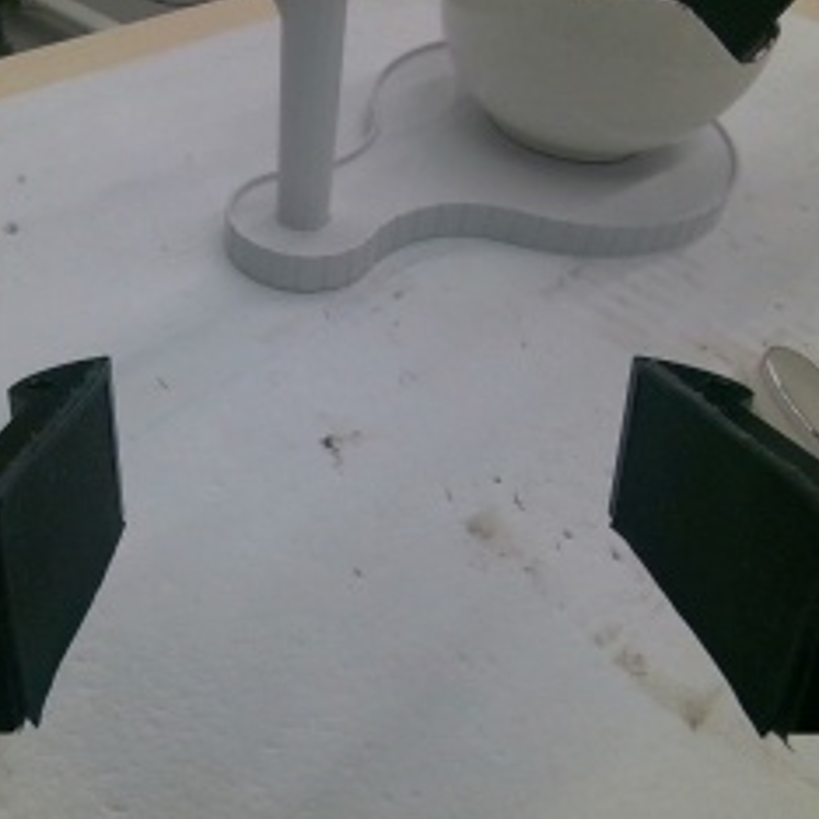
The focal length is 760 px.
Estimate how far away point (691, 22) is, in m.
0.261
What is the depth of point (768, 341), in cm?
28.3
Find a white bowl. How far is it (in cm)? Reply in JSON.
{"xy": [596, 68], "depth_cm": 27.9}
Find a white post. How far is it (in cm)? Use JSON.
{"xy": [309, 159], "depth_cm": 26.6}
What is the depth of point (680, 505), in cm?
9.5
